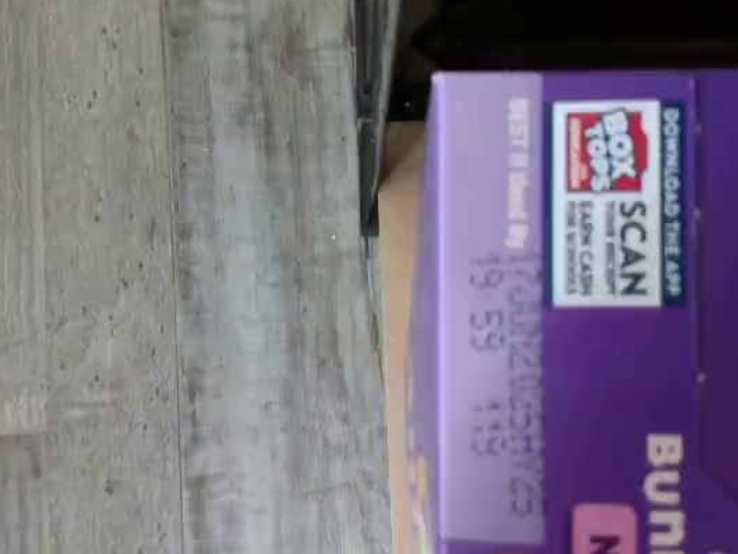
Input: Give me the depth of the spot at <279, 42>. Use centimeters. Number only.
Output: 38.5
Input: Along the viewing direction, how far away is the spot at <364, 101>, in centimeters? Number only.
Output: 36.6
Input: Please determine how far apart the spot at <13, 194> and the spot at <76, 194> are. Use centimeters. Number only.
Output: 2.8
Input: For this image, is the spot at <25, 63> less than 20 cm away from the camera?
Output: No
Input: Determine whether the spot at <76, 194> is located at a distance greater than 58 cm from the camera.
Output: No
